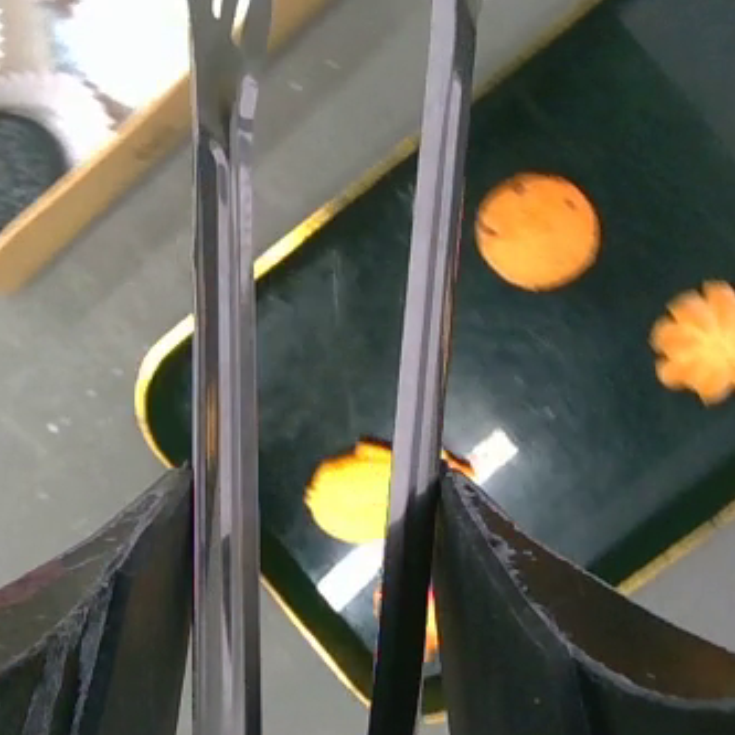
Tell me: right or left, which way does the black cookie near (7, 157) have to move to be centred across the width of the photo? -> Right.
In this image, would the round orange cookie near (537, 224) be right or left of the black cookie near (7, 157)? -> Right.
